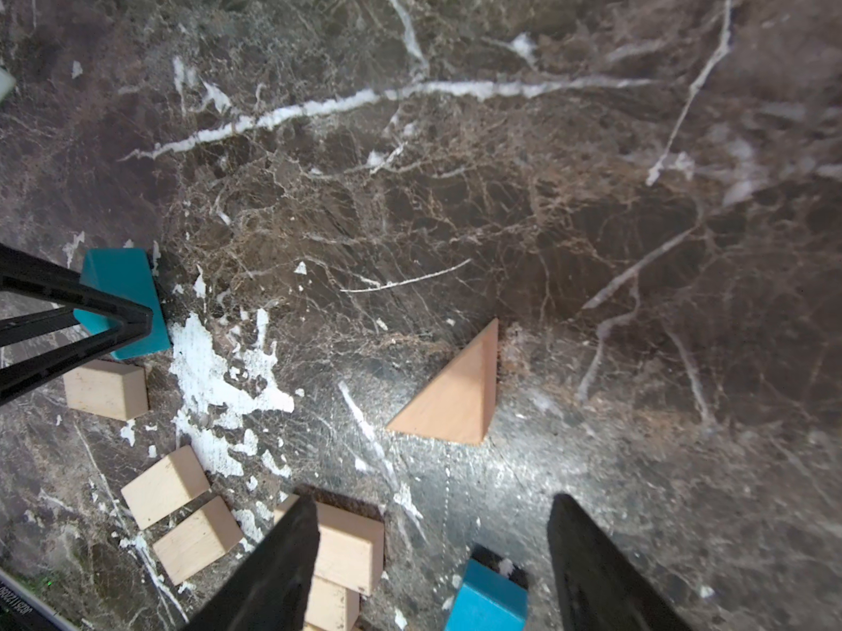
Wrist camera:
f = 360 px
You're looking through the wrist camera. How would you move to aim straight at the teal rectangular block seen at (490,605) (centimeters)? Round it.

Approximately 3 centimeters to the right and 9 centimeters down.

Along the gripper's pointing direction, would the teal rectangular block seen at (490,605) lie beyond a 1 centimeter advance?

yes

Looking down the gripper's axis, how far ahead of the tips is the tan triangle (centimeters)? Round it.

Around 4 centimeters to go.

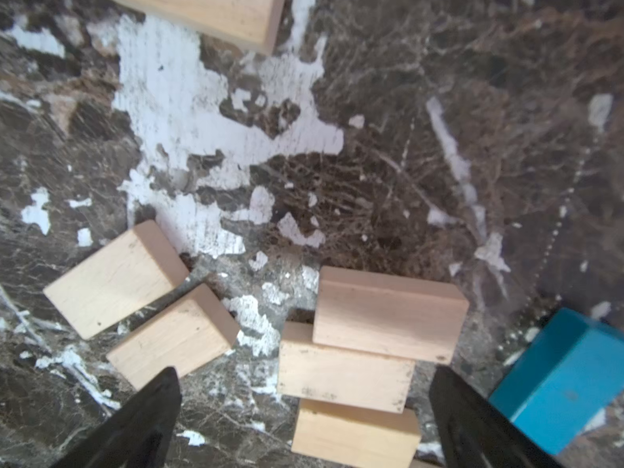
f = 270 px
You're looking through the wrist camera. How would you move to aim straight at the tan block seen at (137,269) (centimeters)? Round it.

Approximately 7 centimeters to the left and 2 centimeters up.

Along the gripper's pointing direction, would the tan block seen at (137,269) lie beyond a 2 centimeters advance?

yes

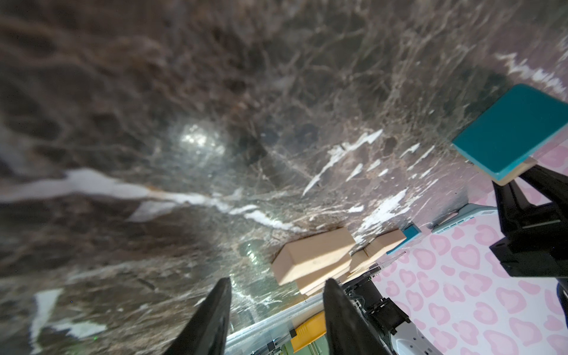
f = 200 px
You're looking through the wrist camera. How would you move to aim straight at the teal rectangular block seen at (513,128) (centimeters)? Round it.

Approximately 13 centimeters to the right and 6 centimeters up.

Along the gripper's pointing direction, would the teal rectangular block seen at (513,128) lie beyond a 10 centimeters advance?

no

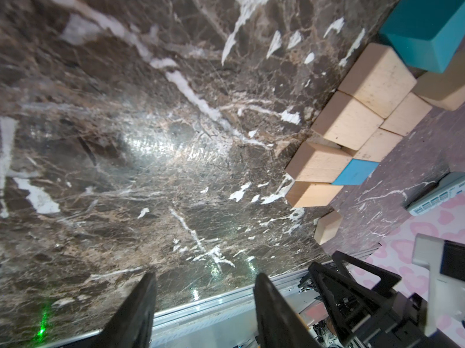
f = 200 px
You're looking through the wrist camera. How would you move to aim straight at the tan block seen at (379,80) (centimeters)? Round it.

Approximately 11 centimeters to the right and 8 centimeters up.

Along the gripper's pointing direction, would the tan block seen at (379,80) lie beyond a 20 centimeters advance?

no

